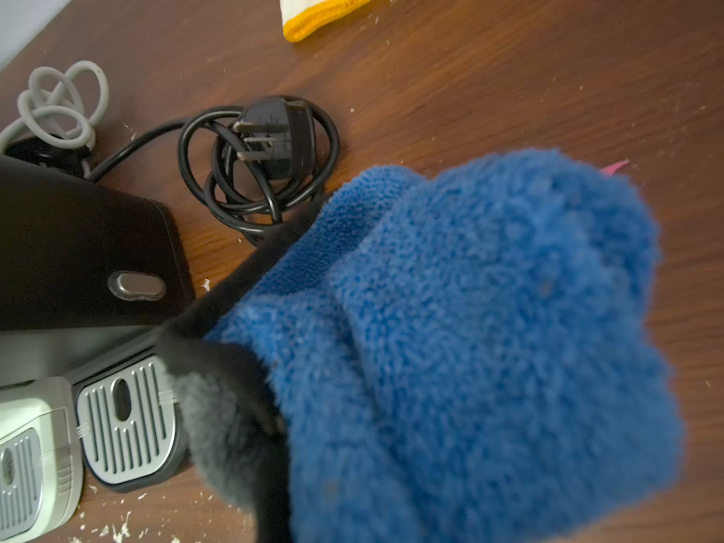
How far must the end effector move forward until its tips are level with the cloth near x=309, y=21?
approximately 19.4 centimeters
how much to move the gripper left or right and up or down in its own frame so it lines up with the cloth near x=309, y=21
2.0 centimeters left / 13.9 centimeters up
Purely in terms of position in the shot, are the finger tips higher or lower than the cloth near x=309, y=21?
lower
